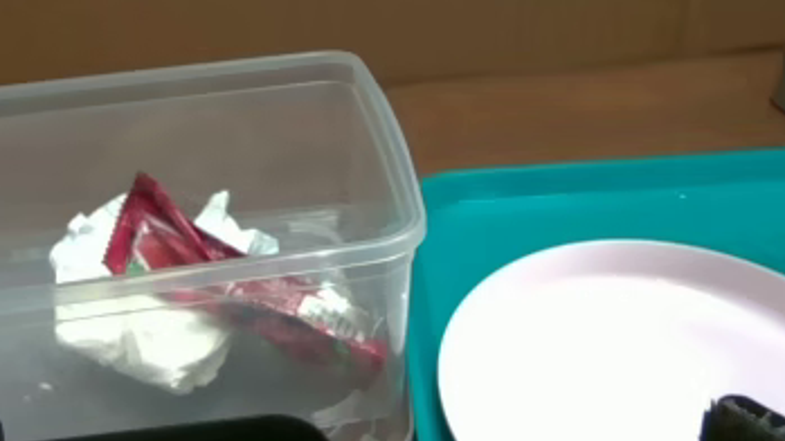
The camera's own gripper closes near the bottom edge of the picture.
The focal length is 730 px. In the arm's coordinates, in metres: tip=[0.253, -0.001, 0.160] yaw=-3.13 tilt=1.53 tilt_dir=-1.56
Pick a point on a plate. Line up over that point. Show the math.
Plate: at (612, 331)
Where the gripper would land: below the image
Error right in the image ≈ 0.113 m
Error up in the image ≈ 0.190 m
Image right, in the arm's axes = (cos(yaw), sin(yaw)) = (cos(-3.13), sin(-3.13)) = (-1.000, -0.012)
Image up, in the arm's axes = (-sin(yaw), cos(yaw)) = (0.012, -1.000)
Move = error right × image right + error up × image up = 0.113 × (-1.000, -0.012) + 0.190 × (0.012, -1.000) = (-0.111, -0.191) m
Goal = tip + move = (0.253, -0.001) + (-0.111, -0.191) = (0.142, -0.192) m
Distance to move = √((-0.111)² + (-0.191)²) = 0.221 m
Lined up before the move (within 0.02 m)? 0.221 ≥ 0.02, so no
